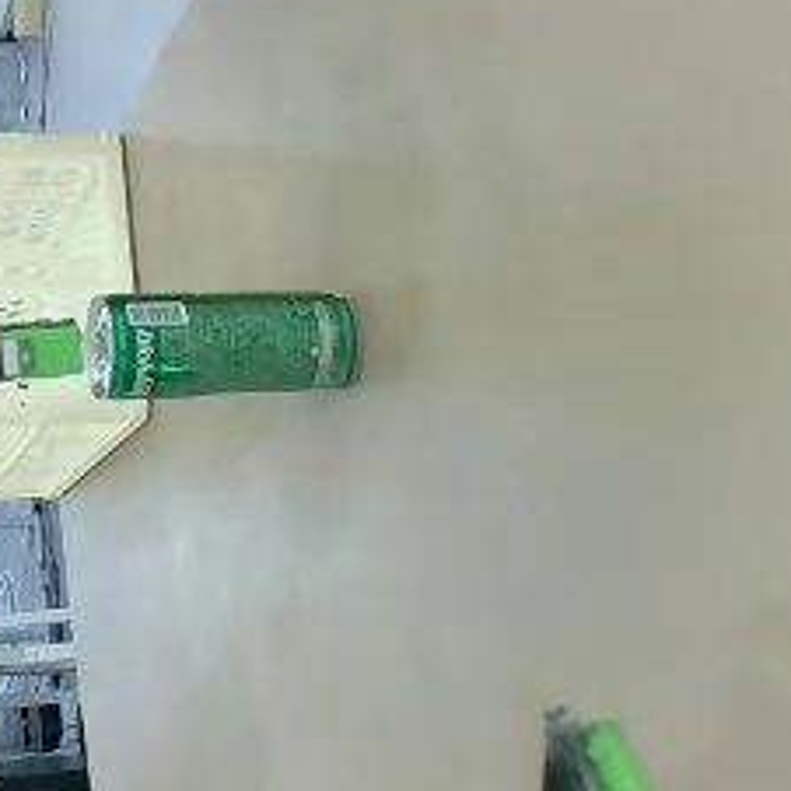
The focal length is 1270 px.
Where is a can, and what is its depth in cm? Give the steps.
Pixel: (222, 344)
Opposite edges: (85, 348), (358, 341)
Apparent size = sqrt((358 - 85)^2 + (348 - 341)^2) = 273 px
Actual size: about 13.9 cm
Depth = focal length * actual size / apparent size = 1270 * 13.9 / 273 = 64.7 cm
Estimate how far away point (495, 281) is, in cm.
52.6
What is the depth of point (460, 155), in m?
0.549
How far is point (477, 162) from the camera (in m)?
0.537
